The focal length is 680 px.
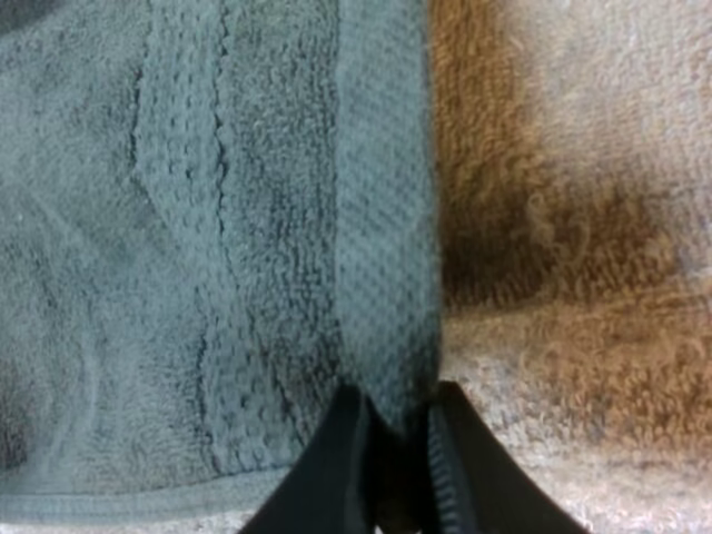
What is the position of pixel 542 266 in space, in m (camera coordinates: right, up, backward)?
(0.034, 0.002, -0.130)

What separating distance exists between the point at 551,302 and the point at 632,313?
1.4cm

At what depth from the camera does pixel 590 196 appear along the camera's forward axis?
12.6cm

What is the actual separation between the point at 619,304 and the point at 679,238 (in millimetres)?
16

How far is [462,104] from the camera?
0.132 metres

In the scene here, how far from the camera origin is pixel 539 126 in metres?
0.128

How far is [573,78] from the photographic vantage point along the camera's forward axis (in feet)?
0.409

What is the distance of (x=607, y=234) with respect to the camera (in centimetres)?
12.5

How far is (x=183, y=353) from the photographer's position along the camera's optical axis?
0.147m

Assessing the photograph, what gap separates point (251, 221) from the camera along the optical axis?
0.447 ft

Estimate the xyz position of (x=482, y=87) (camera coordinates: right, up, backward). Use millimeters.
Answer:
(23, 36, -130)

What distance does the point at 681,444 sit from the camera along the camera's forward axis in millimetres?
124

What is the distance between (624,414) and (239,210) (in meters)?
0.084
